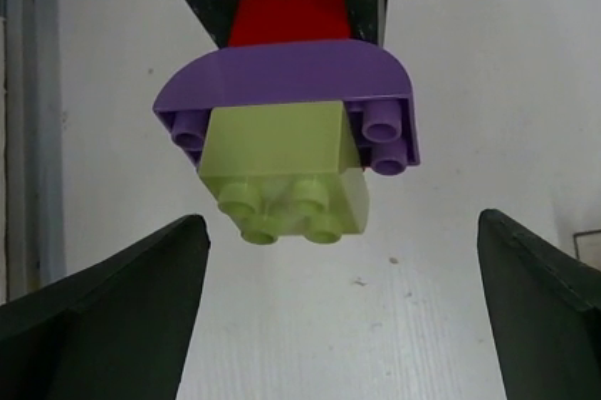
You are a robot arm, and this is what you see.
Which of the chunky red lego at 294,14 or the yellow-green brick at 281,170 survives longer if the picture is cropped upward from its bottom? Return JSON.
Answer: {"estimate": "the chunky red lego"}
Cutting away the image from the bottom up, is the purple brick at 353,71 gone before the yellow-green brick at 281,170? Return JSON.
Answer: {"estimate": "no"}
